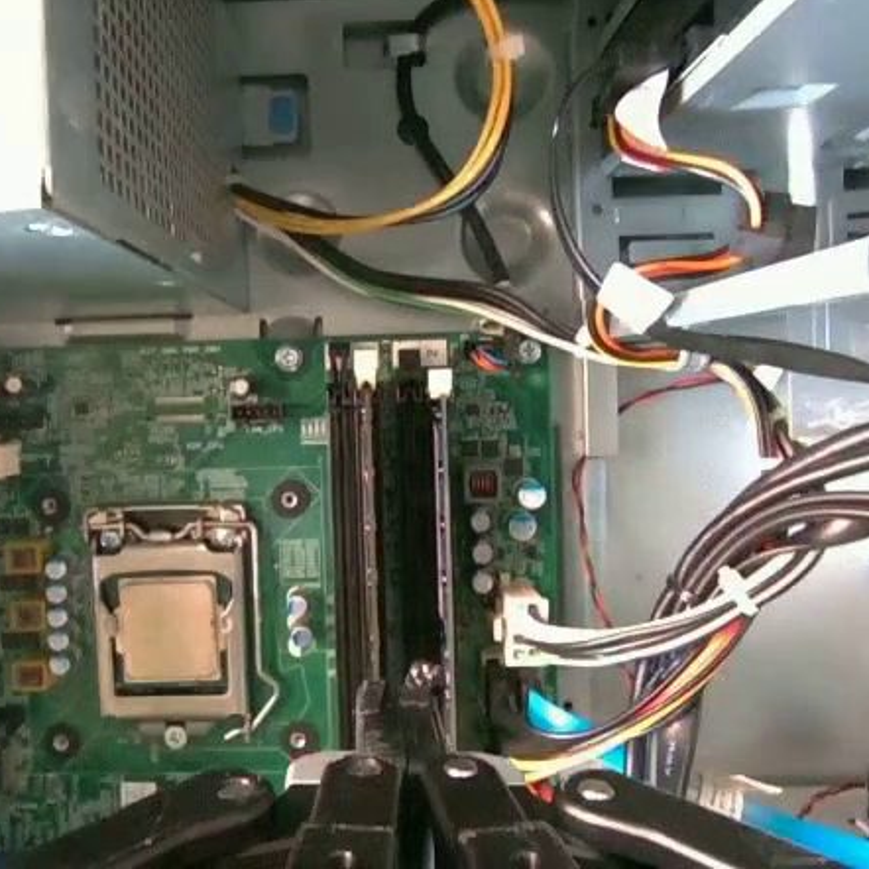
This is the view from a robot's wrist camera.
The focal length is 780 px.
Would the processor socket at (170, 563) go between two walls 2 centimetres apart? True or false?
False
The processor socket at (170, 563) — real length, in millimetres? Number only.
67
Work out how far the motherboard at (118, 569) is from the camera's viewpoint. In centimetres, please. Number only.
23.8
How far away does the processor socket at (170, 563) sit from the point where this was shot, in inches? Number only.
9.3
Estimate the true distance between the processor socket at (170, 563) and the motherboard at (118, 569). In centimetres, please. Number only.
1.6
